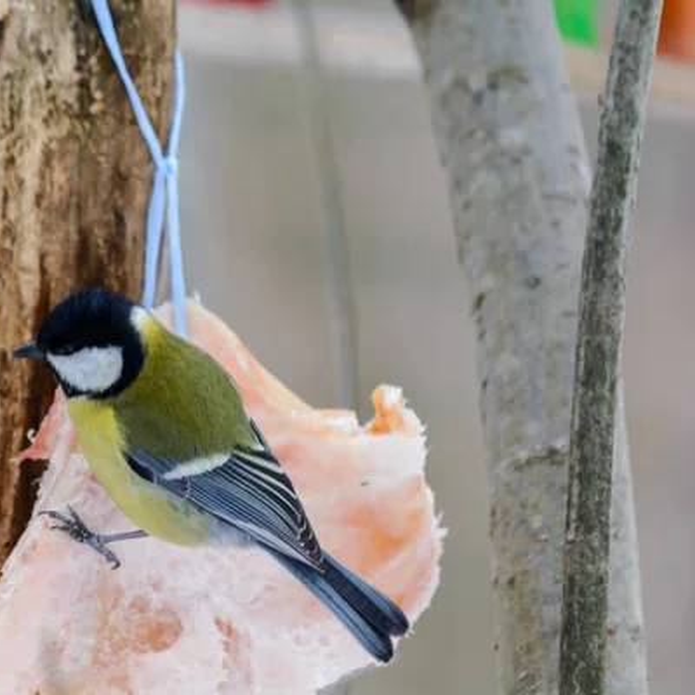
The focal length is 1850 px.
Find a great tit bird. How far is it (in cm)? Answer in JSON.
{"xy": [188, 452], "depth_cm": 51.3}
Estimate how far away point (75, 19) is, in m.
0.476
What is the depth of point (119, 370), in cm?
52.0
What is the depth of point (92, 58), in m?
0.481
